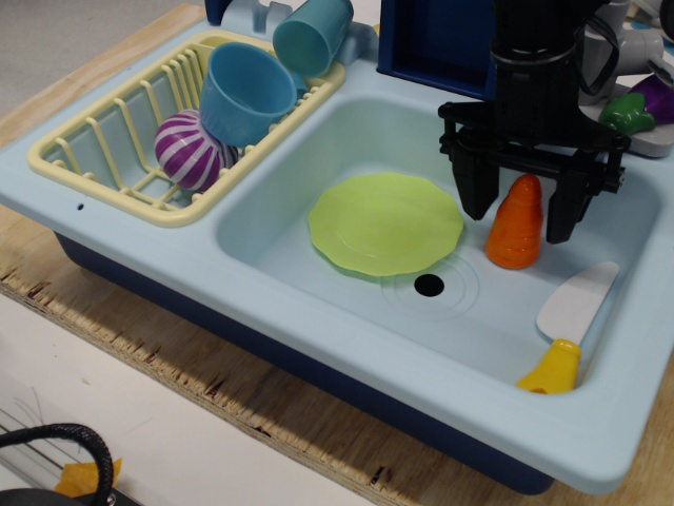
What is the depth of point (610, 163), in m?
0.317
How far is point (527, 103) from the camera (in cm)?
31.5
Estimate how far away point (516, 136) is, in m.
0.327
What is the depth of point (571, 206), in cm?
33.3
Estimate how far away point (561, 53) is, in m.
0.291
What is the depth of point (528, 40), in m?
0.294
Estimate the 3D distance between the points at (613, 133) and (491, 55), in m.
0.073
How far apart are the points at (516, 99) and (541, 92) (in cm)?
1.4
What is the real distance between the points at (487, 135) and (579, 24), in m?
0.088
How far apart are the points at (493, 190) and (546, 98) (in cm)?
9.0
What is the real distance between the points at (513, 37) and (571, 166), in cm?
7.2
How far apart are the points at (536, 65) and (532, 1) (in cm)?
2.8
